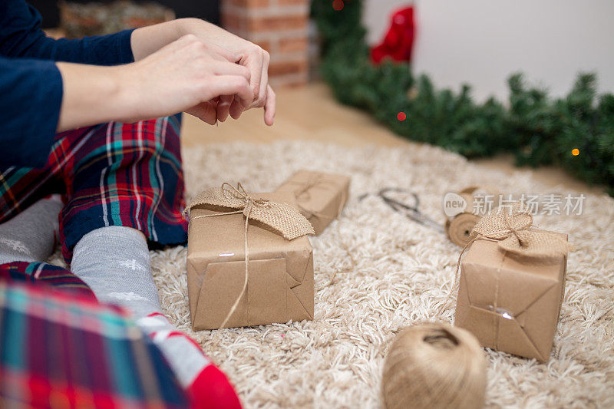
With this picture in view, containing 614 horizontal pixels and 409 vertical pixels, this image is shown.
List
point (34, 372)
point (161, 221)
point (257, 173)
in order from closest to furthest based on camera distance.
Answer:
1. point (34, 372)
2. point (161, 221)
3. point (257, 173)

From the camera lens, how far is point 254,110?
2.05 m

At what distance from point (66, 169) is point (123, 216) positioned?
213 millimetres

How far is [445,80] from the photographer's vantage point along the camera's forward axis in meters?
1.92

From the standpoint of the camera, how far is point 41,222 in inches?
36.8

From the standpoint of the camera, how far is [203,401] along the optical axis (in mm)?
511

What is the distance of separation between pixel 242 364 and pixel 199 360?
0.52 ft

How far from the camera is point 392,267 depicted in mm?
932

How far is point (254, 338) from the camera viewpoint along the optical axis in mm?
746

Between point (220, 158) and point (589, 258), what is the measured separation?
100 centimetres

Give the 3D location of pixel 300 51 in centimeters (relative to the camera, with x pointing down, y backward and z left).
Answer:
(-76, -243, 3)

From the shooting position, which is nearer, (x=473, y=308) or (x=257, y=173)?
(x=473, y=308)

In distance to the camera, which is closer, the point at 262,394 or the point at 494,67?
the point at 262,394

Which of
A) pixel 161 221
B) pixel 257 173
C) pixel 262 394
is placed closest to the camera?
pixel 262 394

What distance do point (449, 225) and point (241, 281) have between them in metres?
0.49

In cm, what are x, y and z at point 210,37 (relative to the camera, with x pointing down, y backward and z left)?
(-29, -84, 17)

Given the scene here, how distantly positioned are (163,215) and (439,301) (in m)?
0.54

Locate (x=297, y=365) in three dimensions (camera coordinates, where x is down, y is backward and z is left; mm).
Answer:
(231, -697, 14)

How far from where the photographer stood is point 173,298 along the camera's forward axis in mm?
832

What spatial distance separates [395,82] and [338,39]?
694 mm

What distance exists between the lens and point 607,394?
25.2 inches

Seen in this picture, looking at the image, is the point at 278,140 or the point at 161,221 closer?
the point at 161,221

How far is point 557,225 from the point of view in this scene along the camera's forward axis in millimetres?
1104
